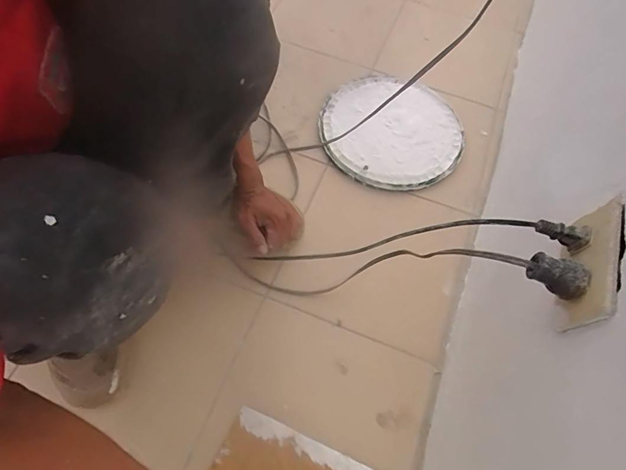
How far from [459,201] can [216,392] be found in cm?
58.8

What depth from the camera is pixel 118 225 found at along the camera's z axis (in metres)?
0.211

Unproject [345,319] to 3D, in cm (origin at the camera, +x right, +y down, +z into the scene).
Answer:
(5.5, 14.2, 63.3)

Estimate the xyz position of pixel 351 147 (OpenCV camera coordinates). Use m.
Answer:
(0.082, -0.184, 0.799)

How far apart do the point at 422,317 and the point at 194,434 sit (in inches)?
15.90

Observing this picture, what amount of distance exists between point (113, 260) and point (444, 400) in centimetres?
52.9

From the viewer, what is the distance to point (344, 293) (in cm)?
65.3

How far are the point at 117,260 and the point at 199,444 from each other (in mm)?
436

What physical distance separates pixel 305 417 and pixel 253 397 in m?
0.084

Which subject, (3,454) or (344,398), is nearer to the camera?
(3,454)

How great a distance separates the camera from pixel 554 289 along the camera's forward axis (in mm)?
338

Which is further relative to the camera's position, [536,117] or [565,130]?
[536,117]

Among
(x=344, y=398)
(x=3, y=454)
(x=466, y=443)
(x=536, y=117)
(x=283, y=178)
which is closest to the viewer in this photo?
(x=3, y=454)

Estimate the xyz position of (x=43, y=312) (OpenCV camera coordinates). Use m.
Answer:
(-0.140, 0.040, 0.197)

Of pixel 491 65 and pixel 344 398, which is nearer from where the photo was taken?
pixel 344 398

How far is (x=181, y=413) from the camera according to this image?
1.823ft

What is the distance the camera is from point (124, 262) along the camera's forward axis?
8.43 inches

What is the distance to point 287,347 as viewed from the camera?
2.026 feet

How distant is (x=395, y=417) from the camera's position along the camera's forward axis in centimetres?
57.3

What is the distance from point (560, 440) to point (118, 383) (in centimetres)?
60.9

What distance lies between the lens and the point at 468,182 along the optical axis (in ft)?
2.689

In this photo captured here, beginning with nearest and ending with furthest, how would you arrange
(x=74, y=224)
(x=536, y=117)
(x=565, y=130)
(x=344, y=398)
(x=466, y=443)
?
1. (x=74, y=224)
2. (x=466, y=443)
3. (x=344, y=398)
4. (x=565, y=130)
5. (x=536, y=117)

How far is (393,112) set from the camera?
33.34 inches
